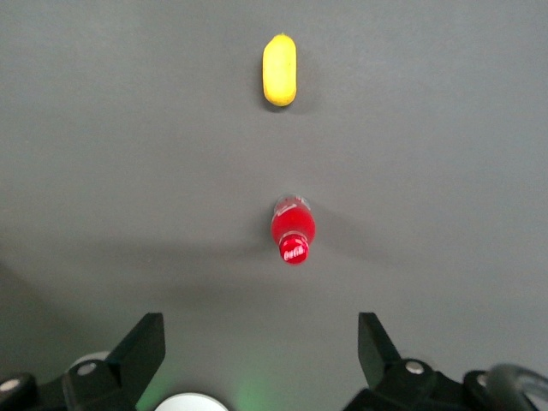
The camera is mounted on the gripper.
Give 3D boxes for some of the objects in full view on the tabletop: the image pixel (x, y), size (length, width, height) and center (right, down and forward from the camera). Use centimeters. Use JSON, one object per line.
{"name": "red soda bottle", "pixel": [293, 223], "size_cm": [4.6, 4.3, 18.8], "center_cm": [2.1, 1.4, 39.4]}

